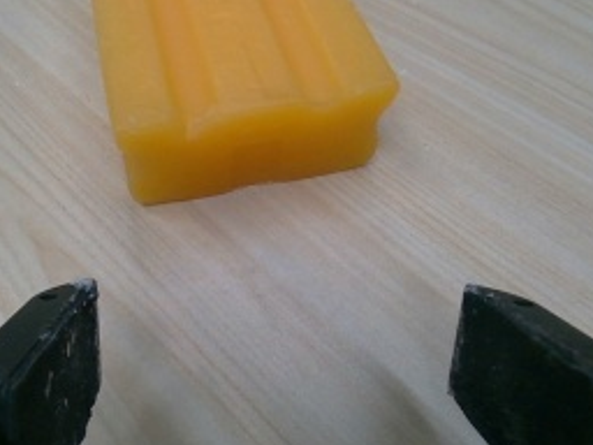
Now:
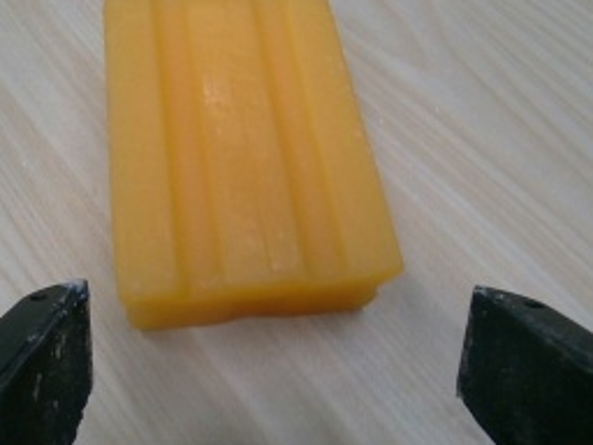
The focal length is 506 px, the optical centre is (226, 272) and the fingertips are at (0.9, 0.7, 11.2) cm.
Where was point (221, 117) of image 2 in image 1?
out of view
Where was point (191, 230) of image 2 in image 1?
[178, 64]
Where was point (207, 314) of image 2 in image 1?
[208, 168]
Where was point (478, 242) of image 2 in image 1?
[474, 102]
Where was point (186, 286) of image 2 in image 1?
[182, 121]
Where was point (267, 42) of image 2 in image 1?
out of view
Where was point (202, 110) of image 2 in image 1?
out of view
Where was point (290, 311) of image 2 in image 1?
[293, 171]
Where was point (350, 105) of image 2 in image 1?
out of view
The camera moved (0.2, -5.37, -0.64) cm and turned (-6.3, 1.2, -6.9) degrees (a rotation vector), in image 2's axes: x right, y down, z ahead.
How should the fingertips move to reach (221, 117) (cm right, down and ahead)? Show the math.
In image 1: out of view, so can't triangulate
Depth by eye ≈ 13.9 cm
Right of the camera = (x - centre x) * depth / focal length = (221 - 226) * 13.9 / 506 = -0.1 cm
Down from the camera = (y - centre y) * depth / focal length = (117 - 272) * 13.9 / 506 = -4.3 cm
Offset = (right, down, depth) - fingertips = (-0.1, -4.3, 13.9) - (0.9, 0.7, 11.2) = (-1.0, -5.0, 2.7) cm
Between the fingers? no
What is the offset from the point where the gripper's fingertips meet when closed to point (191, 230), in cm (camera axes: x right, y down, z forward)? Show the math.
In image 1: (178, 64)
Lens distortion: small
With the camera's turn undone = (178, 64) rotated by (6.3, -1.2, 6.9) degrees = (195, -10)
Parallax in y = -10 - 230 = -240 px
Pixels from centre = -10 - 272 = -282 px
Depth = (focal length * move down - pixels from centre * move ahead) / parallax = (506 * (-5.37) - (-282) * (-0.64)) / (-240) = (-2717.22 - 180.48) / (-240) = -2897.7 / (-240) = 12.1 cm
Right of the camera = (x - centre x) * depth / focal length = (191 - 226) * 12.1 / 506 = -0.8 cm
Down from the camera = (y - centre y) * depth / focal length = (230 - 272) * 12.1 / 506 = -1.0 cm
Offset = (right, down, depth) - fingertips = (-0.8, -1.0, 12.1) - (0.9, 0.7, 11.2) = (-1.7, -1.7, 0.9) cm
Between the fingers? maybe
